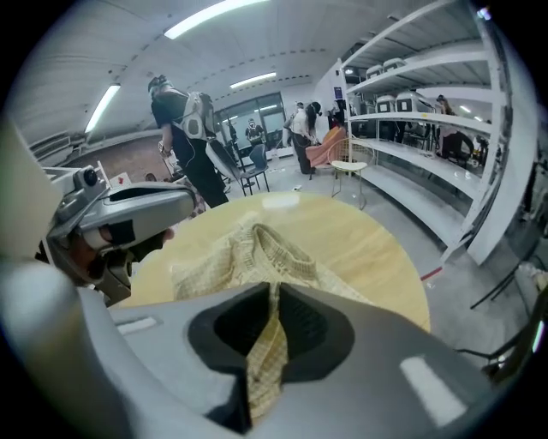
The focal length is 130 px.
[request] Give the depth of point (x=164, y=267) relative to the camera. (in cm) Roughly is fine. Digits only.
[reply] 25
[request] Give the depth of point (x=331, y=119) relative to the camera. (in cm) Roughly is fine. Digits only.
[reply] 371
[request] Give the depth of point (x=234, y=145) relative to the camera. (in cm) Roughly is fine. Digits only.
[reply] 241
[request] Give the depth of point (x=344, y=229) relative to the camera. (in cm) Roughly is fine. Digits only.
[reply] 23
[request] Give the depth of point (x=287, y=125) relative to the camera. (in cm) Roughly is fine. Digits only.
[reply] 221
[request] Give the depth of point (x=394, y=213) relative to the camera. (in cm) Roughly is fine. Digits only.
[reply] 116
